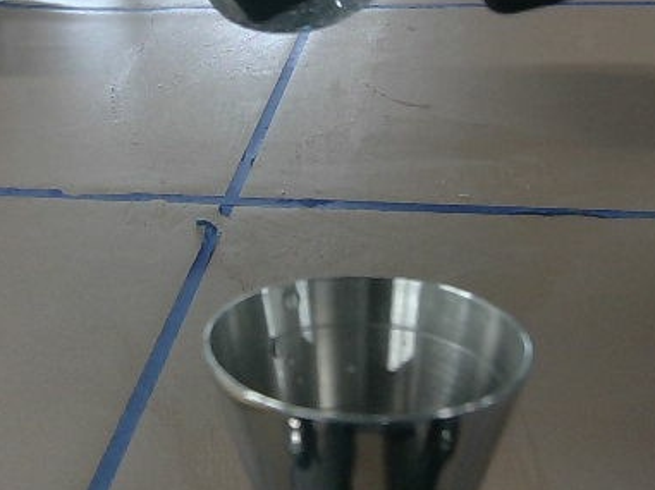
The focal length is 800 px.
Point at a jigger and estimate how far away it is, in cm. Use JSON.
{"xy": [370, 451], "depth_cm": 18.7}
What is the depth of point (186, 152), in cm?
64.0
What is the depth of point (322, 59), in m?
0.776
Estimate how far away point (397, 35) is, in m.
0.817
